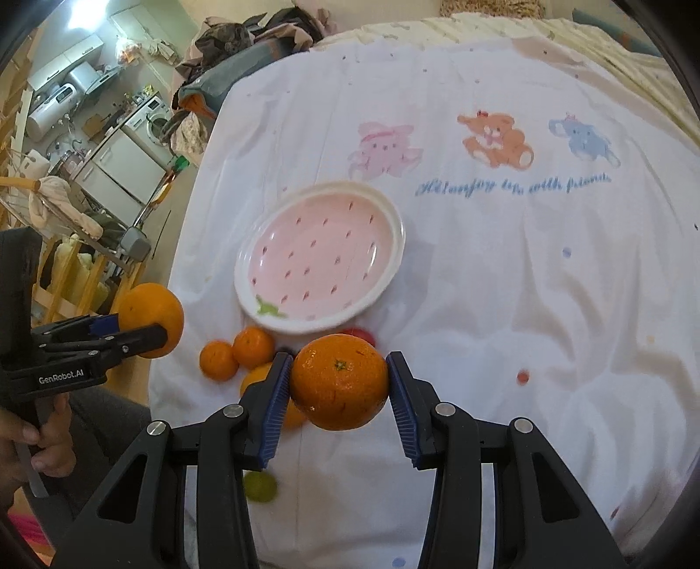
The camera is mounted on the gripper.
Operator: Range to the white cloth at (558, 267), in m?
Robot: Around 0.190 metres
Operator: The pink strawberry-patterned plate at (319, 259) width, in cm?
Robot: Around 19.5 centimetres
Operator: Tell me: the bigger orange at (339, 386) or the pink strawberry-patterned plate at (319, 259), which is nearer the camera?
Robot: The bigger orange
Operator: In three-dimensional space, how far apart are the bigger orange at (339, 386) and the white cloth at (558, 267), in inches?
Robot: Around 9.1 inches
